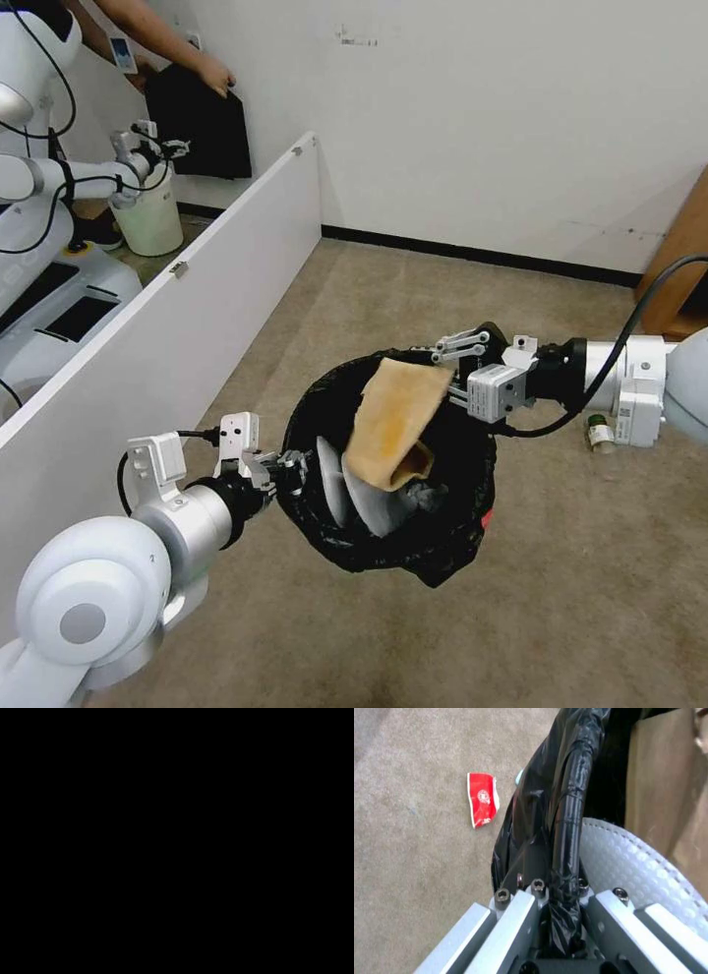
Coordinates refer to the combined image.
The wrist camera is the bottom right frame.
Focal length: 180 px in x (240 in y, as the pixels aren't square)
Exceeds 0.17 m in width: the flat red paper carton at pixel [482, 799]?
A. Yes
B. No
B
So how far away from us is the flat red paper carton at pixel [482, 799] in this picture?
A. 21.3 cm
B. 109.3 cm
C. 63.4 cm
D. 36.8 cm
C
